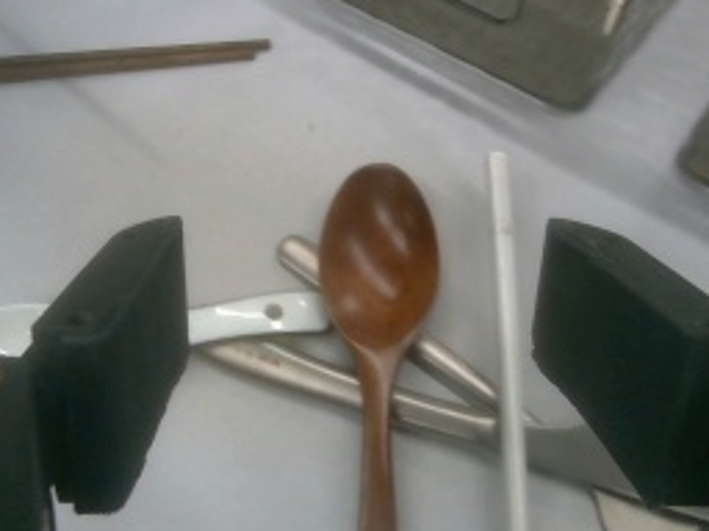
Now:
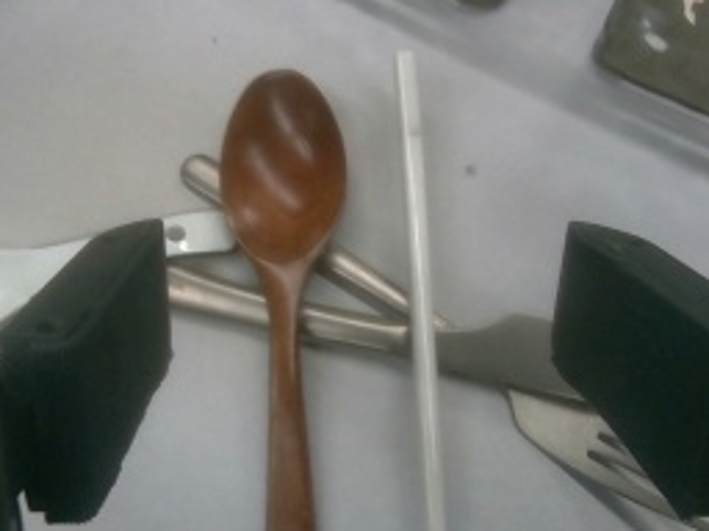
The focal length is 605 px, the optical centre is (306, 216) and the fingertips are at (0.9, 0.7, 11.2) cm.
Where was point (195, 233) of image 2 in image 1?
[291, 312]
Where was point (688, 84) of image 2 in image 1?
out of view
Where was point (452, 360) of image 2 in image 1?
[540, 456]
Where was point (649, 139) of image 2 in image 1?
out of view
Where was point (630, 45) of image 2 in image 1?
out of view
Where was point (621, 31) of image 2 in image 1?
[708, 141]
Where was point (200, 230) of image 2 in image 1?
[296, 310]
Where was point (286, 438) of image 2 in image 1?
[376, 521]
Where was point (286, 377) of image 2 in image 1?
[378, 460]
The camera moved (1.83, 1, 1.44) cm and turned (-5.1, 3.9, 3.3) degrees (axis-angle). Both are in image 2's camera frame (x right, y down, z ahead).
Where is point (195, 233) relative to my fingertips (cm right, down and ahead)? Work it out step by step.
In image 1: (291, 312)
Lens distortion: small
With the camera's turn undone = (291, 312) rotated by (5.1, -3.9, -3.3) degrees = (254, 260)
Parallax in x = 254 − 195 = 59 px
Pixels from centre = 254 − 306 = -52 px
Depth = (focal length × move right − pixels from centre × move ahead) / parallax = (605 × 1.83 − (-52) × 1.44) / 59 = (1107.15 − (-74.88)) / 59 = 1182.03 / 59 = 20.0 cm
Right of the camera = (x − centre x) × depth / focal length = (195 − 306) × 20.0 / 605 = -3.7 cm
Down from the camera = (y − centre y) × depth / focal length = (233 − 216) × 20.0 / 605 = 0.6 cm
Offset = (right, down, depth) − fingertips = (-3.7, 0.6, 20.0) − (0.9, 0.7, 11.2) = (-4.6, -0.1, 8.8) cm
Would closing now pinch that exact spot? no
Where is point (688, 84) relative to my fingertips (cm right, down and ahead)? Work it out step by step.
In image 1: out of view, so can't triangulate
Depth by eye ≈ 19.6 cm
Right of the camera = (x − centre x) × depth / focal length = (688 − 306) × 19.6 / 605 = 12.4 cm
Down from the camera = (y − centre y) × depth / focal length = (84 − 216) × 19.6 / 605 = -4.3 cm
Offset = (right, down, depth) − fingertips = (12.4, -4.3, 19.6) − (0.9, 0.7, 11.2) = (11.5, -5.0, 8.4) cm
Would closing now pinch that exact spot? no
